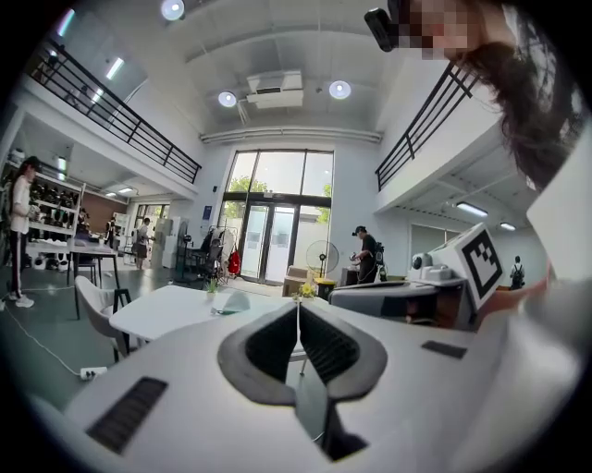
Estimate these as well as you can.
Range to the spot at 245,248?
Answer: The depth is 156.7 inches.
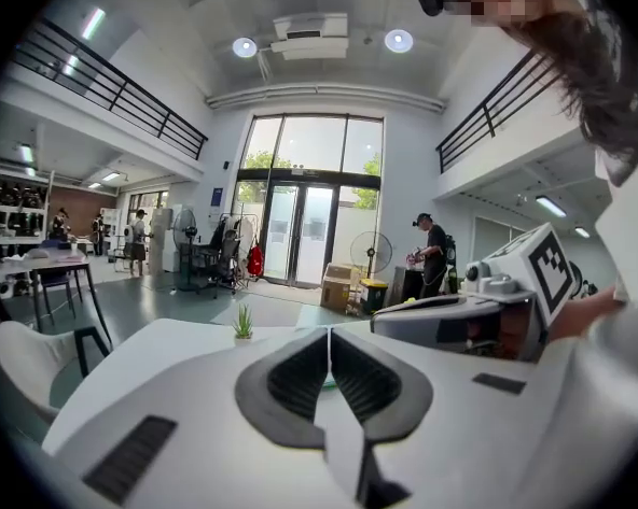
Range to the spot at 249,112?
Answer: The depth is 127.6 inches.
